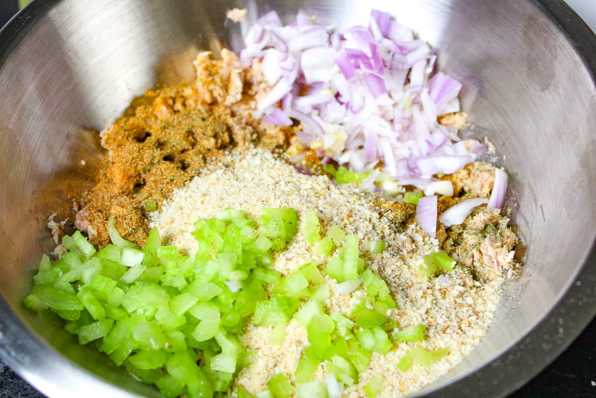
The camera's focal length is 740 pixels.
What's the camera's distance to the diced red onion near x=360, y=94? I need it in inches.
10.9
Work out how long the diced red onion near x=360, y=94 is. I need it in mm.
95
